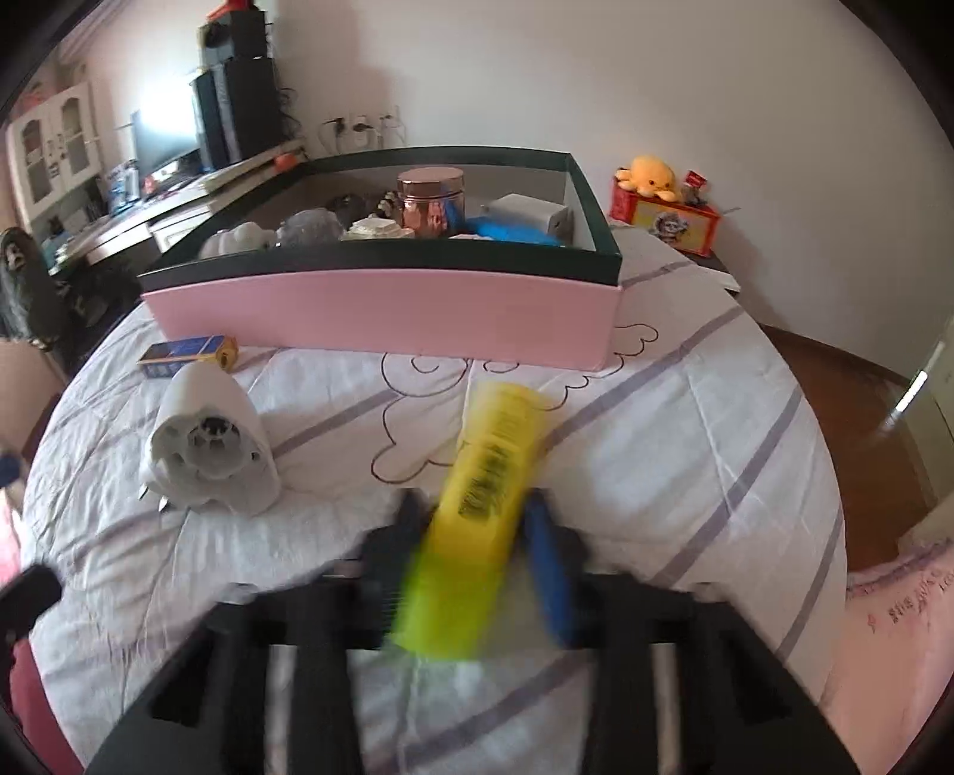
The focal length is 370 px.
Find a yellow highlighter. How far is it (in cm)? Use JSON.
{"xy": [458, 569], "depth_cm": 9.5}
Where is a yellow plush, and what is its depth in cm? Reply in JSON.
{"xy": [650, 176], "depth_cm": 81.1}
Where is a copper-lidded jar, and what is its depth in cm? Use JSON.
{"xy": [432, 192], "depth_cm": 20.7}
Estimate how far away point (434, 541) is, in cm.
9.9
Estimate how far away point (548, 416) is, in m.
0.146
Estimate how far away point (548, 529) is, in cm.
9.4
